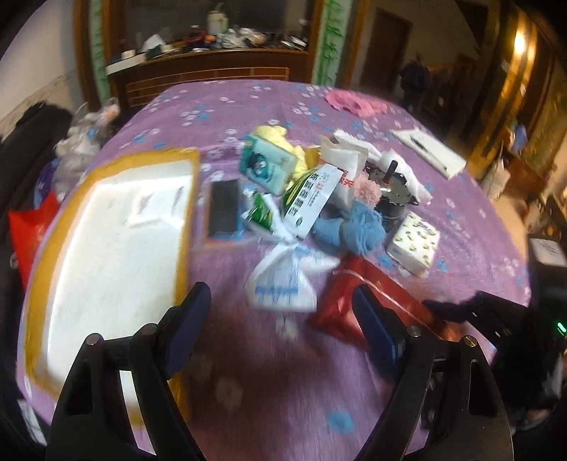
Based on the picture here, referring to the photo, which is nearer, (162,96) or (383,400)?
(383,400)

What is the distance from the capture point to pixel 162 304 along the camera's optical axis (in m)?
0.163

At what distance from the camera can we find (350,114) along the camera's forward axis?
48.6 cm

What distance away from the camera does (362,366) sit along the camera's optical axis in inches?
5.83

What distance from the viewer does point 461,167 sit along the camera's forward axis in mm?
403

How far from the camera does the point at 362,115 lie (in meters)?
0.488

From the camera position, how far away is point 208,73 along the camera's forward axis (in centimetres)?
88.1

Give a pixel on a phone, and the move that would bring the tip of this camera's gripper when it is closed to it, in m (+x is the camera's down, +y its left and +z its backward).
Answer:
(223, 209), offset (-0.058, 0.058, -0.086)

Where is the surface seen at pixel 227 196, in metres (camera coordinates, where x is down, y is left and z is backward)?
(-0.037, 0.057, -0.224)

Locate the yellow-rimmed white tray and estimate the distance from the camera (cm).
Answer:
[106, 248], 18.5 cm

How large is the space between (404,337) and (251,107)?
502 mm

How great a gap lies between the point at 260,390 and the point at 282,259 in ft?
0.361

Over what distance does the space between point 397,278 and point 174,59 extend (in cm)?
130.2

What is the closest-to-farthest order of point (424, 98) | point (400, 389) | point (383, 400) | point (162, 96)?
point (400, 389)
point (383, 400)
point (162, 96)
point (424, 98)

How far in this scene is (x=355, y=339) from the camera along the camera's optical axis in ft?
0.508

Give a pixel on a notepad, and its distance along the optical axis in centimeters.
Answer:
[429,149], 42.3 centimeters

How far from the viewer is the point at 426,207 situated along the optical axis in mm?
286

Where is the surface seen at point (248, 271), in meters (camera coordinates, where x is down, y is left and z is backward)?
(0.036, 0.030, -0.196)

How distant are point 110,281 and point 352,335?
230mm

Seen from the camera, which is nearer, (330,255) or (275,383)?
(275,383)
